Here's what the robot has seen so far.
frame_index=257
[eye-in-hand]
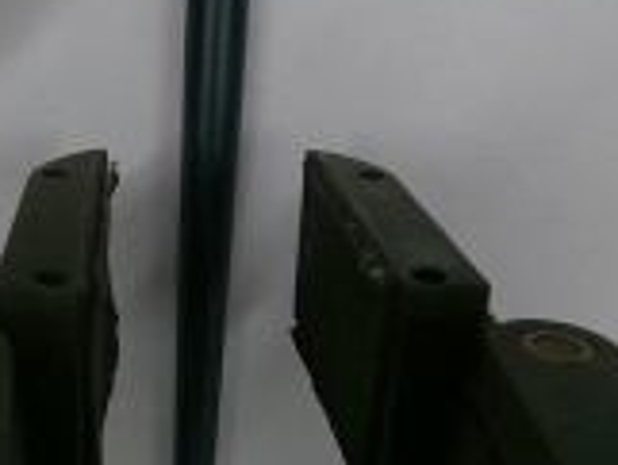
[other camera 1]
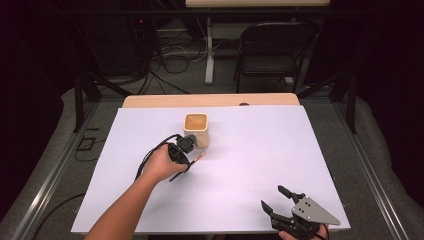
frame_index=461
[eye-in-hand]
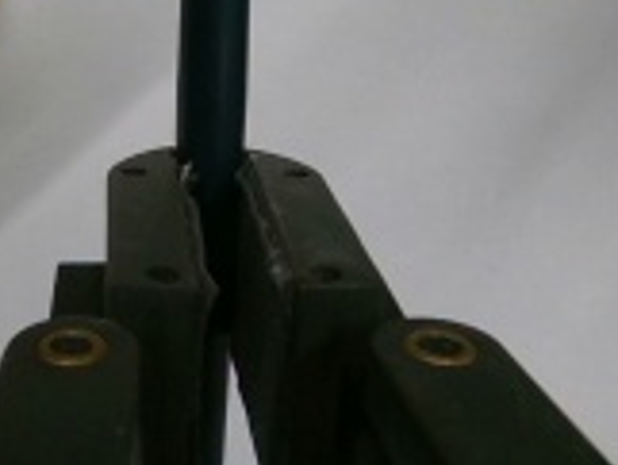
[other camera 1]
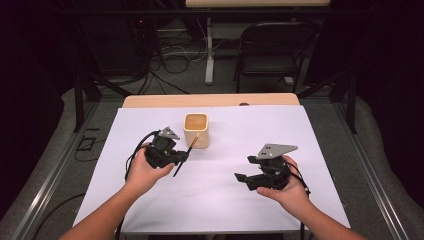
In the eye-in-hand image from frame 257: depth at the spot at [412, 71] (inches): 5
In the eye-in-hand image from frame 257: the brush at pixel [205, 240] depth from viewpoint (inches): 4
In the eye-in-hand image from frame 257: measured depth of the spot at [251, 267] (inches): 5
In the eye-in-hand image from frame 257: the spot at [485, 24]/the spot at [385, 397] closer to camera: spot at [385, 397]
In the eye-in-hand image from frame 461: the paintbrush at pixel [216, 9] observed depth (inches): 3
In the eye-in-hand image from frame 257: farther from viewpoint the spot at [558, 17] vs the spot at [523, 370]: spot at [558, 17]
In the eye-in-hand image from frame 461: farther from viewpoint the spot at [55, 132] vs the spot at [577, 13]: spot at [577, 13]
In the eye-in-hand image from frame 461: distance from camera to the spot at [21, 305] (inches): 8
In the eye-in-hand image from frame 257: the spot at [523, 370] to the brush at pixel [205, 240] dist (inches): 2
